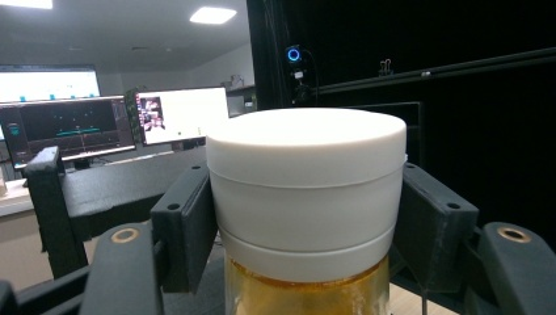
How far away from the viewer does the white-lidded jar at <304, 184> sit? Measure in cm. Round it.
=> Estimated at 6cm.
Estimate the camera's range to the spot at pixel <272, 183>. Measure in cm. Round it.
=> 6cm.
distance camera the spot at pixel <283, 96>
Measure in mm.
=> Its depth is about 1317mm.
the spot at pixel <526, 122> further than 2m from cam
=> no
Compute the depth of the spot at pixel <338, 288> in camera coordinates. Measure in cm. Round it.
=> The depth is 7cm.
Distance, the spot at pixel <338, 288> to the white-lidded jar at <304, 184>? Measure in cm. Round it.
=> Somewhere around 3cm.
